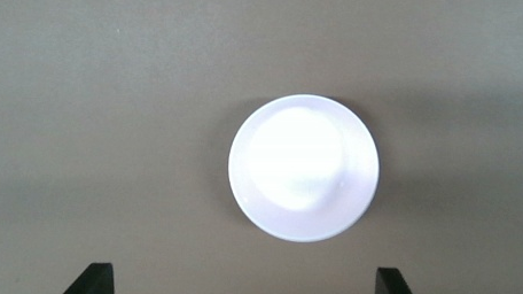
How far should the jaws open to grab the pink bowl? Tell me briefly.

The true width of the pink bowl is 12 cm.

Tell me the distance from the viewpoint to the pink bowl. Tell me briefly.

The pink bowl is at a depth of 39 cm.

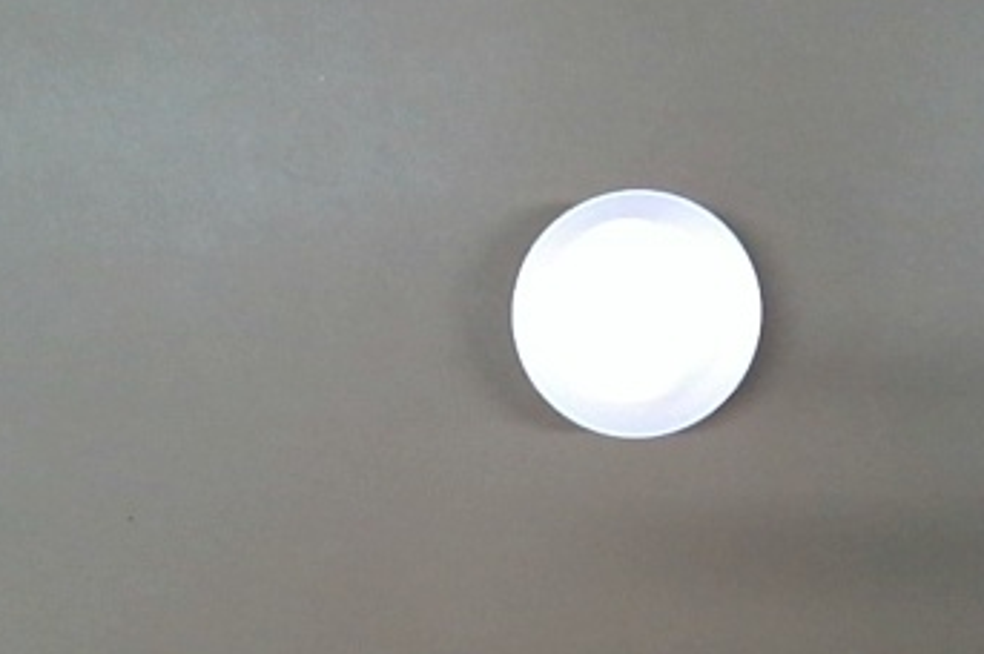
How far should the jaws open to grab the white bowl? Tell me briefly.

The true width of the white bowl is 12 cm.

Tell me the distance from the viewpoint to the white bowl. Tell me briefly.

The white bowl is at a depth of 57 cm.

